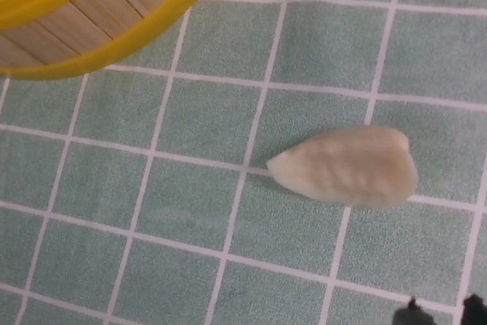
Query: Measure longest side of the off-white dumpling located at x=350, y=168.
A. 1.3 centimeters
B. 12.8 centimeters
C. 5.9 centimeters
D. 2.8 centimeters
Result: C
